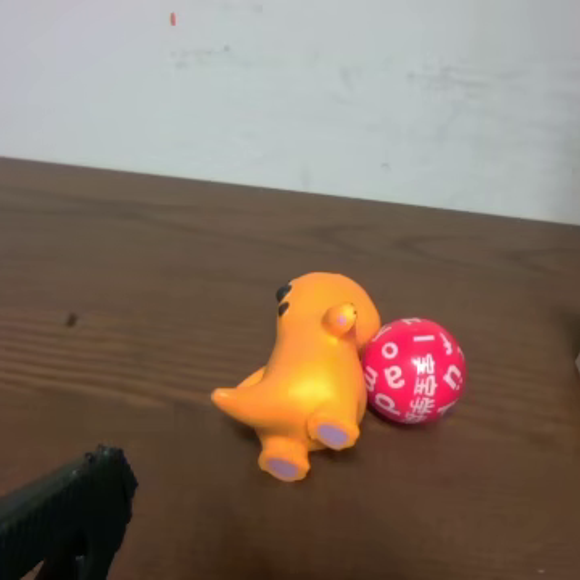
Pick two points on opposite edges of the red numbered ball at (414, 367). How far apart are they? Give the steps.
Actual size ~ 5.9 cm
Edges: (414, 319), (414, 422)
Size in the image = 422 - 319 = 103 px
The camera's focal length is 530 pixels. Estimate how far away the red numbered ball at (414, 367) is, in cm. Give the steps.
Depth = focal length * actual size / size in the image = 530 * 5.9 / 103 = 30.4 cm
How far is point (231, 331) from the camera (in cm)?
38.4
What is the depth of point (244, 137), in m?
0.578
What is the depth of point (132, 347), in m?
0.356
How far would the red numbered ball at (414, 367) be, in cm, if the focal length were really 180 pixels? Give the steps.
Depth = focal length * actual size / size in the image = 180 * 5.9 / 103 = 10.3 cm
